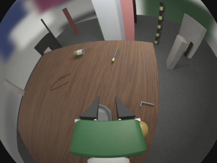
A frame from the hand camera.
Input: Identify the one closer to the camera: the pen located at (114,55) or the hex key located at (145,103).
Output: the hex key
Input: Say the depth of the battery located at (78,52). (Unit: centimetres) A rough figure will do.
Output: around 42 cm
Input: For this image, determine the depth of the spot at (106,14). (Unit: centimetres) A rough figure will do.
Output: around 98 cm
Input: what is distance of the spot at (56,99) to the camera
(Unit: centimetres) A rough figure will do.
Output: around 33 cm
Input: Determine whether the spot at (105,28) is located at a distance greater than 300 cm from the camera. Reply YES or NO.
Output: NO
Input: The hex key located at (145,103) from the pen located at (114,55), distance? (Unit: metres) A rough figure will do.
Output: around 0.25 m
